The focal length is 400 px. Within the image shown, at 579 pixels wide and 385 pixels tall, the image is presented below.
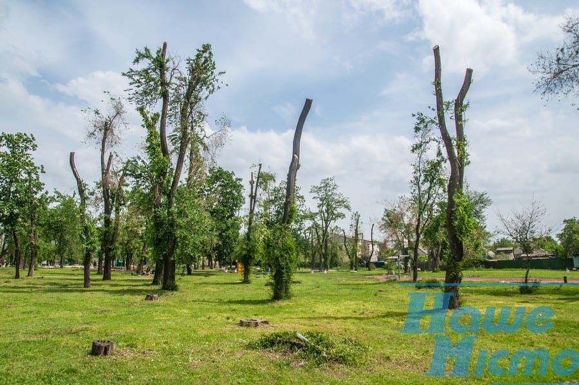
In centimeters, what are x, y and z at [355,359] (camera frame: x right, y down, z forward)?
(113, 287, 691)

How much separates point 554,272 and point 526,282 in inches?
1173

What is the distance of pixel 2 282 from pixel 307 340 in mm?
24736

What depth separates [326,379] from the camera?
237 inches

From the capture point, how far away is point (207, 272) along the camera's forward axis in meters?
51.3

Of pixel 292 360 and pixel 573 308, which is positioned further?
pixel 573 308

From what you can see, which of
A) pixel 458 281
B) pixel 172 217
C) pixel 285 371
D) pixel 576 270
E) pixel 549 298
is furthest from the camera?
pixel 576 270

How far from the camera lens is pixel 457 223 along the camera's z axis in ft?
43.4

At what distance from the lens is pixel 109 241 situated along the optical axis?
26609 millimetres

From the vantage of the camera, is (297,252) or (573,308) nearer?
(573,308)

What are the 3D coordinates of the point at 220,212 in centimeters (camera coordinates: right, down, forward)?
(-819, 234, 4812)

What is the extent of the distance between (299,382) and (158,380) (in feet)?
6.74

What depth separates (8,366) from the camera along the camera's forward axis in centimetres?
641

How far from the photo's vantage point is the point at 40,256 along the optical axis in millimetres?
46125

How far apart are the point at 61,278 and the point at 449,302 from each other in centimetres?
2921

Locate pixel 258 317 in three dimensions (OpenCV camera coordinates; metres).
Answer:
(-0.94, 3.74, 12.09)

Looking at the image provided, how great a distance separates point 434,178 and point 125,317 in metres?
24.2

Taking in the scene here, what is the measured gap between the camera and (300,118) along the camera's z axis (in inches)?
724

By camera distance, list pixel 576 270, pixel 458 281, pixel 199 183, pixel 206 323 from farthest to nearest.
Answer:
pixel 576 270, pixel 199 183, pixel 458 281, pixel 206 323

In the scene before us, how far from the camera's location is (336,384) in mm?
5793

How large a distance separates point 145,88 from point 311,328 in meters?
18.4

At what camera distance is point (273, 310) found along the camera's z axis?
13523 millimetres

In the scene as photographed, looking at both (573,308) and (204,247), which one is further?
(204,247)
